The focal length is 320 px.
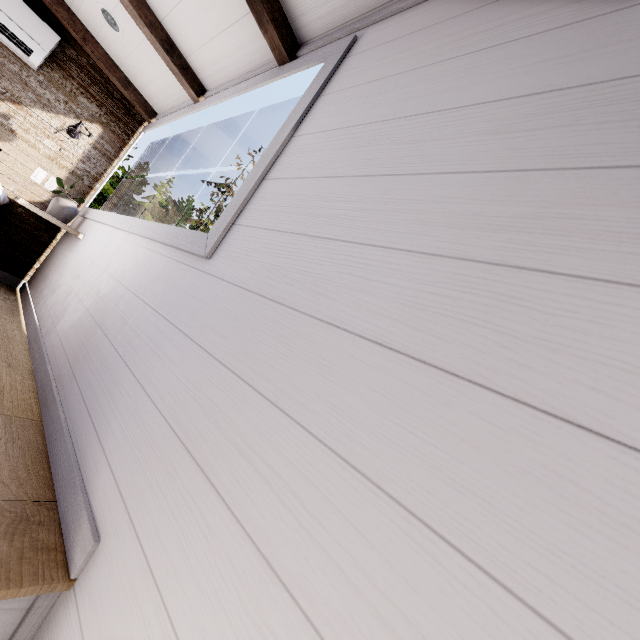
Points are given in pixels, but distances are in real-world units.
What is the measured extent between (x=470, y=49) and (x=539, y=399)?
39.5 inches

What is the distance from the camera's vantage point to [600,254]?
0.50m

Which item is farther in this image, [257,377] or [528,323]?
[257,377]

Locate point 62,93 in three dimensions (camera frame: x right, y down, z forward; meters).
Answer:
(-2.37, -2.09, 2.95)

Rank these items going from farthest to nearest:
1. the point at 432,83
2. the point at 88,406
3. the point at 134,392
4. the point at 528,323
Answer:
the point at 88,406
the point at 134,392
the point at 432,83
the point at 528,323

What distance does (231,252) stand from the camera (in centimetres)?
114

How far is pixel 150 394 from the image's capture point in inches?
39.9

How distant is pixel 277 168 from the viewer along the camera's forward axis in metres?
1.25

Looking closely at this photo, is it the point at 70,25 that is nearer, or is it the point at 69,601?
the point at 69,601

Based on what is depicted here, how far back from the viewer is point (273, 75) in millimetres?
1741

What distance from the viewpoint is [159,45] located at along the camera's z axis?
2.22 m

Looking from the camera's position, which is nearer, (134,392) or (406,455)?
(406,455)

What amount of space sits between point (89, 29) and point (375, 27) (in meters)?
2.92

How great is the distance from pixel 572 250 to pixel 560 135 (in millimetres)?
278

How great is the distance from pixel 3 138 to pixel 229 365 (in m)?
3.59

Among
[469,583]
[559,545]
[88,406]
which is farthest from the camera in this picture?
[88,406]

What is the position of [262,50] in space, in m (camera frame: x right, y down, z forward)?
(-0.34, -1.59, 1.88)

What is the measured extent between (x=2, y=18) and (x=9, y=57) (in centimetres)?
28

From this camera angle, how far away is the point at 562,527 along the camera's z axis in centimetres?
39

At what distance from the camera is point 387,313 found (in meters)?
0.66

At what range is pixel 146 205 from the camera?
2359 inches

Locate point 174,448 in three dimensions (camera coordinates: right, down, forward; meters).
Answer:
(-0.38, 0.34, 0.83)

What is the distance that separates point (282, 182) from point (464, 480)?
1.08 m
